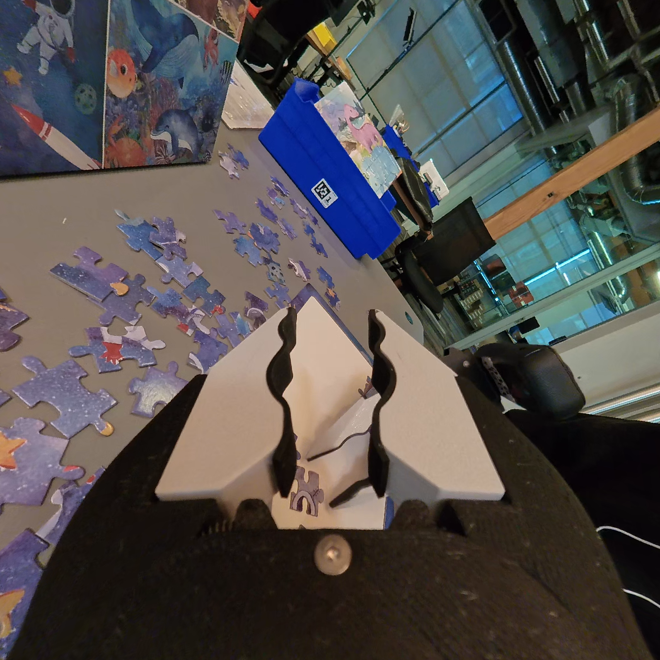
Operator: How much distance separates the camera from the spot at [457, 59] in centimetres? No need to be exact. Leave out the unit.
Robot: 490
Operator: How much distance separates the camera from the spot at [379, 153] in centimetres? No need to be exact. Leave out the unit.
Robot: 71
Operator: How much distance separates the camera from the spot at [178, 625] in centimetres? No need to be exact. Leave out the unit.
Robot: 4
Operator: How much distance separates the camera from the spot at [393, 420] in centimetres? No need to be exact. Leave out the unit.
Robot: 8
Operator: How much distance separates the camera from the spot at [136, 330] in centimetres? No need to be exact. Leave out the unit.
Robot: 20
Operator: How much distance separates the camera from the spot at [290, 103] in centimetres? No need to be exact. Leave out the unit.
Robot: 49
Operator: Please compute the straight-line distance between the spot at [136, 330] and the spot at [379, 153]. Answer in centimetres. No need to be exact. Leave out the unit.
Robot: 69
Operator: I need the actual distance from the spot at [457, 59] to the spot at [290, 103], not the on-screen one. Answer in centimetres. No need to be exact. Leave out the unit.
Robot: 615
